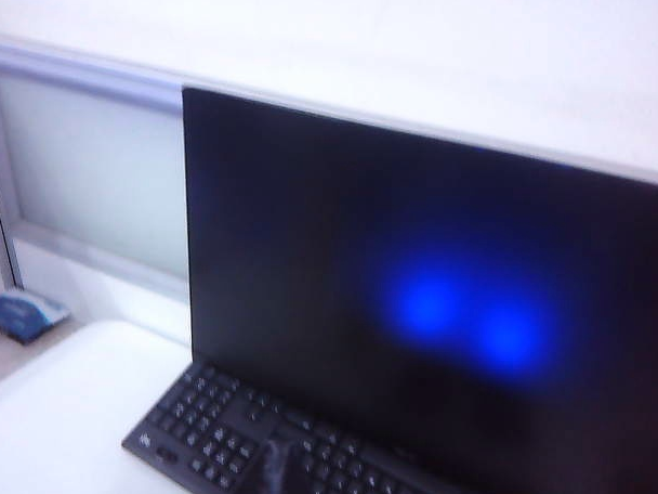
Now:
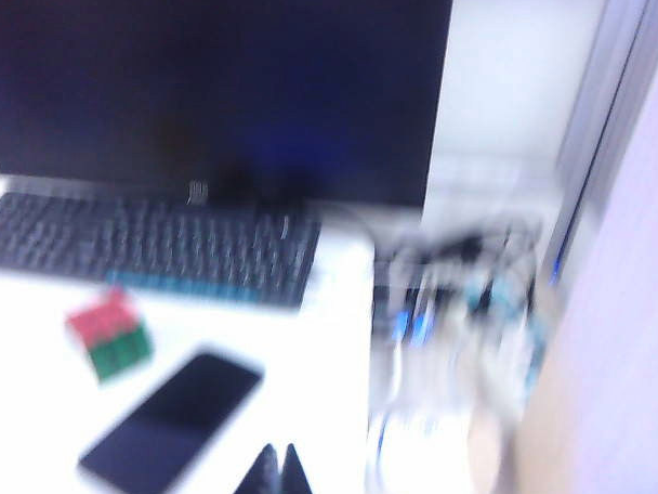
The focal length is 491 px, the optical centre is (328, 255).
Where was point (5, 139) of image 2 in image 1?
[212, 331]
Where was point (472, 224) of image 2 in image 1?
out of view
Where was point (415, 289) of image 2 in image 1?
out of view
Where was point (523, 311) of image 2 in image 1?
out of view
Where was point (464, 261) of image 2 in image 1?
out of view
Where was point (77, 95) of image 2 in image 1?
[301, 325]
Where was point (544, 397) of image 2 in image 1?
out of view
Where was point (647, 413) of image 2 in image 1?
out of view
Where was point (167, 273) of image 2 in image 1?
out of view
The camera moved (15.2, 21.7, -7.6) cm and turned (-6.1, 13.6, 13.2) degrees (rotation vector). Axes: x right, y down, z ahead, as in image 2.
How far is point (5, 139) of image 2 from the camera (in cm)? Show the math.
Same point in image 1: (212, 331)
Lens distortion: small
Without the rotation = (212, 331) rotated by (6.1, -13.6, -13.2) degrees = (99, 323)
Parallax in y = 323 - 139 = 184 px
Pixels from centre = 323 - 255 = 68 px
Depth = (focal length * move down - pixels from centre * move ahead) / parallax = (491 * 21.7 - 68 * (-7.6)) / 184 = (10654.7 - (-516.8)) / 184 = 11171.5 / 184 = 60.7 cm
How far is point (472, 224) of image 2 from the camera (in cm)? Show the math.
Same point in image 1: out of view, so can't triangulate
Depth: about 69.5 cm
